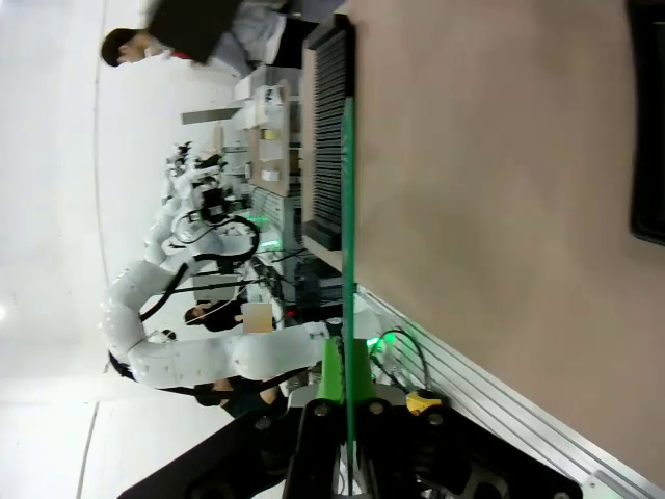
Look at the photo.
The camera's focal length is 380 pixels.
From where the camera is, is the point at (83, 443) the more distant one compared to the point at (70, 397)?
no
please estimate depth for the point at (67, 12)
Measure in m.
3.14 m
Who's closer to the camera, the point at (76, 176) or the point at (505, 141)?
the point at (505, 141)
Give me the depth of the point at (118, 178). Measure in m.
4.25 m
Say the depth of the point at (83, 238). Measure in m.
4.24 m
Calculate the distance from the point at (76, 176) to the point at (83, 238). Measure in m.
0.85 m
how far is the point at (70, 397) from the point at (505, 141) in real life
Measure in m.
4.68 m
